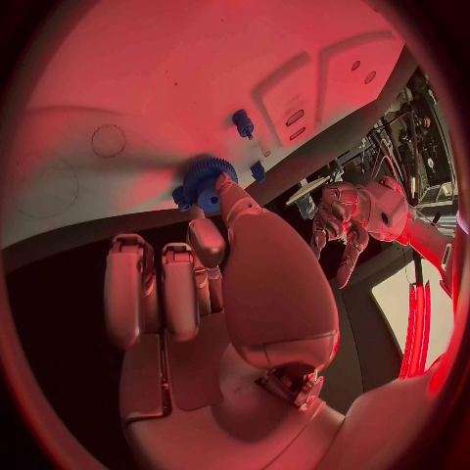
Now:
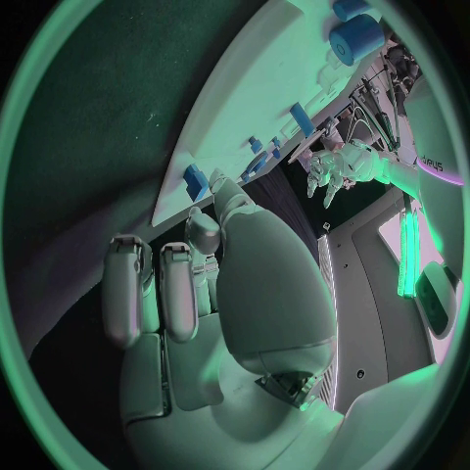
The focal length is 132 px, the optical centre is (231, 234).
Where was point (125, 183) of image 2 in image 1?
moved
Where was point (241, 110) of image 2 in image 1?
out of view
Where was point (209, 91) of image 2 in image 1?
out of view
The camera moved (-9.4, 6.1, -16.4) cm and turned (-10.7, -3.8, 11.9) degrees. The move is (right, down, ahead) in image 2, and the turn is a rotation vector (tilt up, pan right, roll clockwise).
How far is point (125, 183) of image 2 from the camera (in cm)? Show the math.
In image 1: it moved, so can't triangulate
Depth by eye: about 7.7 cm
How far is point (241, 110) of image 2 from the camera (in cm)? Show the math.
In image 1: out of view, so can't triangulate
Depth by eye: about 7.9 cm
